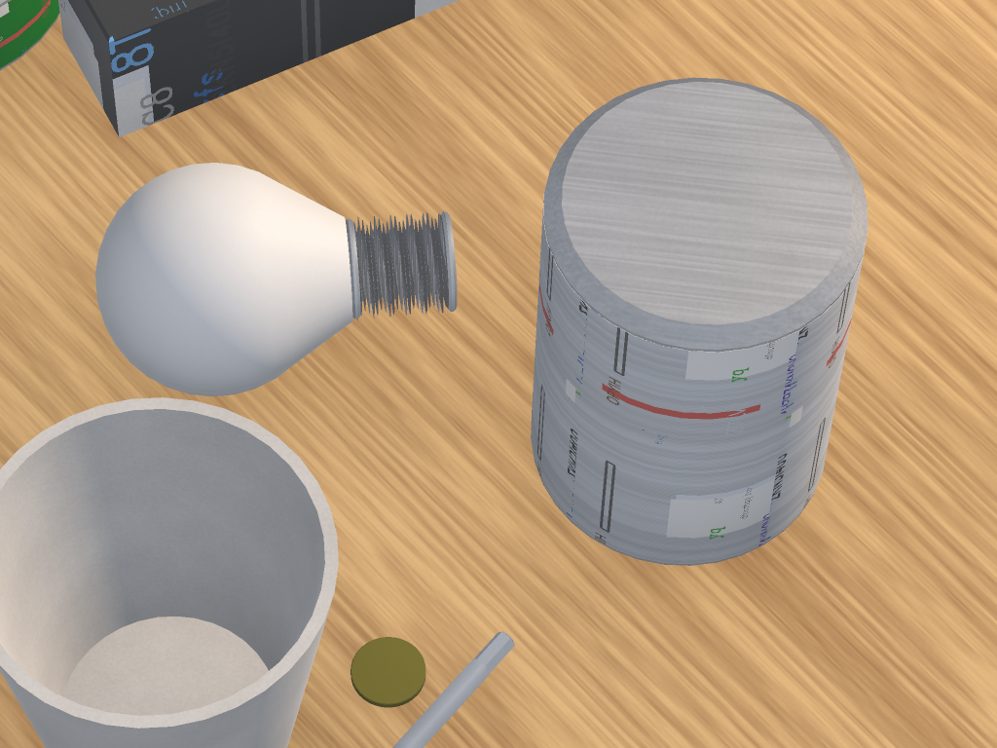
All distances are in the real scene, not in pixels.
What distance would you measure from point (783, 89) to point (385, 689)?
20.7cm

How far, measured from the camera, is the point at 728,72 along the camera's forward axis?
1035 millimetres

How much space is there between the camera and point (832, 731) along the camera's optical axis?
936mm

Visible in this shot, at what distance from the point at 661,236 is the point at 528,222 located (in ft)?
0.45

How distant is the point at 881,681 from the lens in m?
0.94

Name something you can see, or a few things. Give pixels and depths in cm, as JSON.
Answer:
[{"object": "cup", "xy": [162, 579], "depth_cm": 93.2}, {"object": "coin", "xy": [387, 672], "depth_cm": 94.0}]

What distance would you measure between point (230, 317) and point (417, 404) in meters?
0.07

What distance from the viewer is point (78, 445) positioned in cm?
88.6

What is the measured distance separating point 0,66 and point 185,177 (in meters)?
0.10

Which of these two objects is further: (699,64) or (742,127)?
(699,64)

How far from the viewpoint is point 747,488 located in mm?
926

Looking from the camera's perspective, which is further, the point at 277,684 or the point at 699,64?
the point at 699,64

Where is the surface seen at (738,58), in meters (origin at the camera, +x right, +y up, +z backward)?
(0.064, 0.084, -1.038)

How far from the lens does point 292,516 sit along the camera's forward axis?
2.910 feet

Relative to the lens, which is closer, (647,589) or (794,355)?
(794,355)

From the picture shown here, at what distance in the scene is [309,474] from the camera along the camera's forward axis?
2.872 ft

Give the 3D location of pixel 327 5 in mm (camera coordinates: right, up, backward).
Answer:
(-45, 96, -1016)

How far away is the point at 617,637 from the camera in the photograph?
37.32 inches
